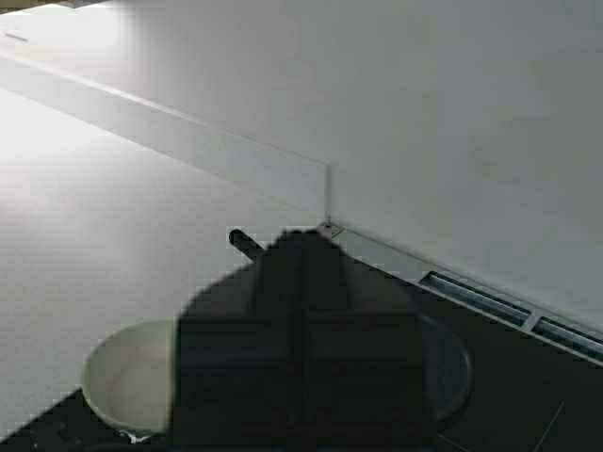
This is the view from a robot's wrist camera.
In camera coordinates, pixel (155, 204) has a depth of 1059 millimetres.
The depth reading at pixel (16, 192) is 1100 millimetres.
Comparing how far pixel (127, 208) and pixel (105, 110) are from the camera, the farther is pixel (105, 110).
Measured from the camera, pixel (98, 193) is 1096 millimetres away.
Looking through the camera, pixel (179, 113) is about 1158 millimetres away.
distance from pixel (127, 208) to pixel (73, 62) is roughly 469 millimetres
